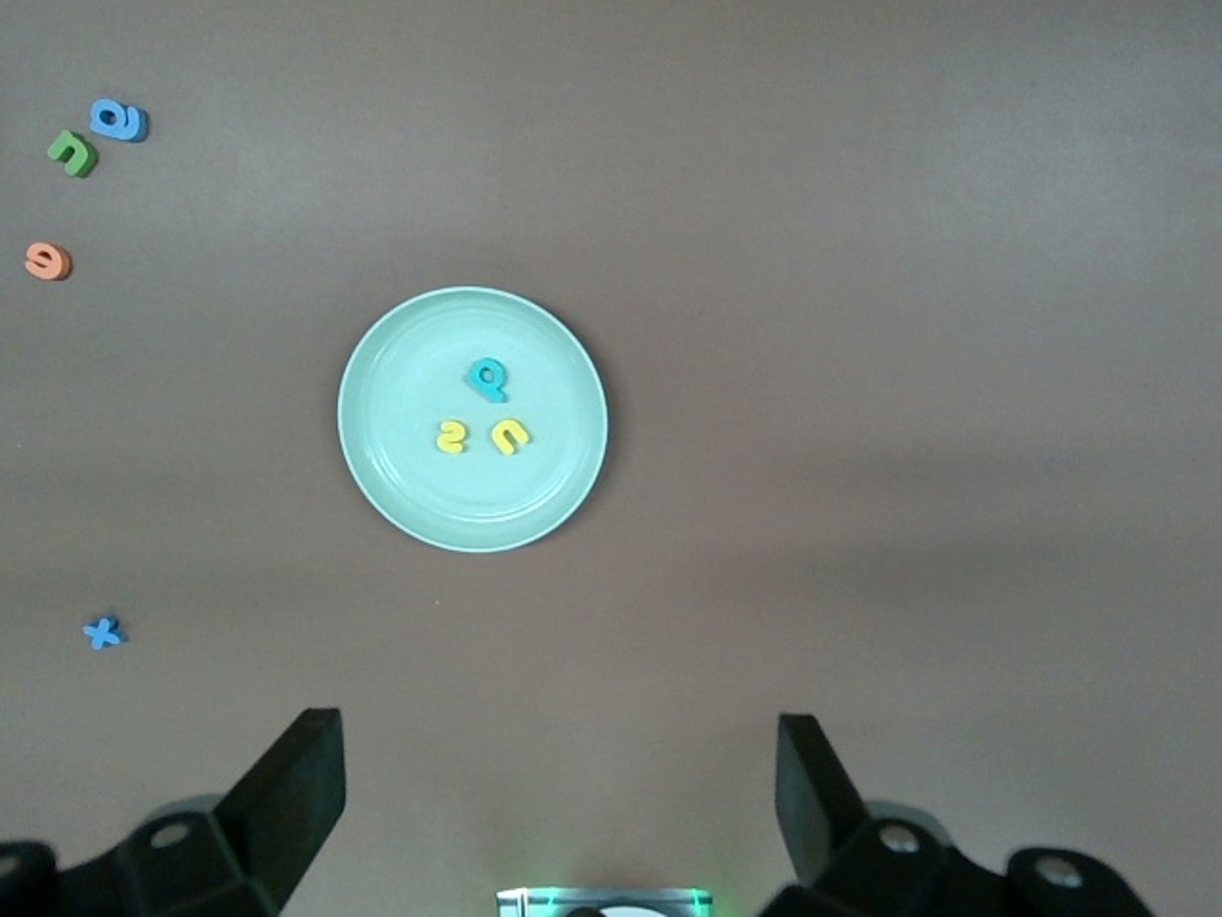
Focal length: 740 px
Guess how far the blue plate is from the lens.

55 centimeters

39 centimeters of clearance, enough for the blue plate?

Yes

